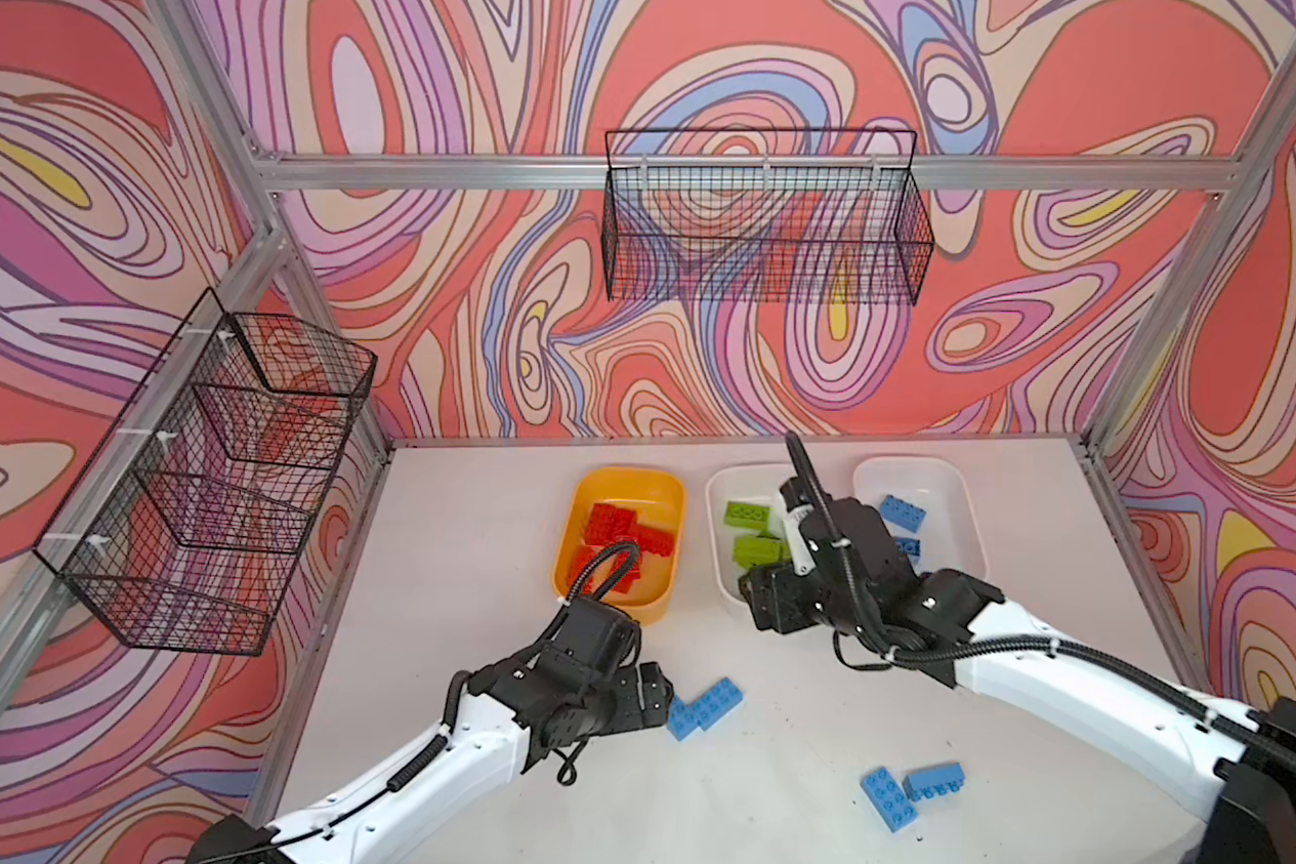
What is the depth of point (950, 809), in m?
0.862
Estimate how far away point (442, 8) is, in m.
0.821
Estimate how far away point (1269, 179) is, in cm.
91.8
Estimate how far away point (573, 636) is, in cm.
66.3
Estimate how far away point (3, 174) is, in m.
0.607
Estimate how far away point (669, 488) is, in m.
1.114
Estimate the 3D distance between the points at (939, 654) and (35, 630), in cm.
71.2
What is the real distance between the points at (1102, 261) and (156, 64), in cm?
117.2
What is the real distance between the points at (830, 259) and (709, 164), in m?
0.234
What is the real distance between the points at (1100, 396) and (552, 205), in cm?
91.5
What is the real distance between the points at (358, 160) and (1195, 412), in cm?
116.0
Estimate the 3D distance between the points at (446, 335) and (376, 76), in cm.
35.3
